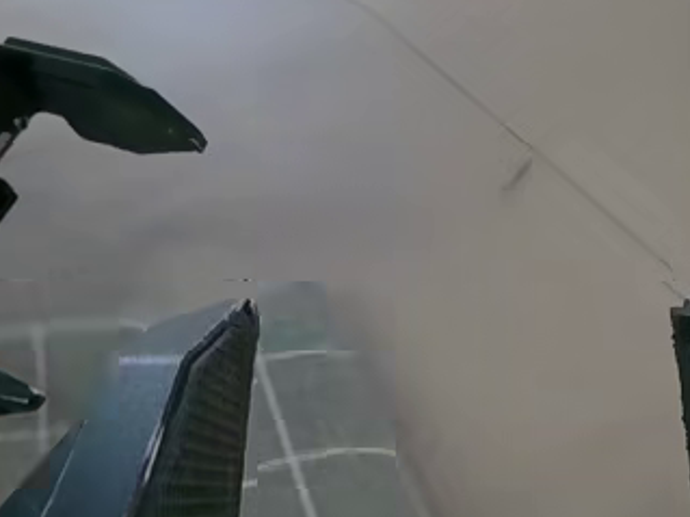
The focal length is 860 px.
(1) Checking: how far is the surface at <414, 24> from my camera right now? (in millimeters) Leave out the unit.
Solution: 478
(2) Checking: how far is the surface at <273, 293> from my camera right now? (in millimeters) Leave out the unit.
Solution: 330
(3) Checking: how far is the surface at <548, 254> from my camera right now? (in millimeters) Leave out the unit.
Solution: 341
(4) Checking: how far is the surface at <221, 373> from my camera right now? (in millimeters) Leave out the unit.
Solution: 87
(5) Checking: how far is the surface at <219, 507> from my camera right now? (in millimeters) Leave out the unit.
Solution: 82
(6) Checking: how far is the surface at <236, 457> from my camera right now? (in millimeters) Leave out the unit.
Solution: 91
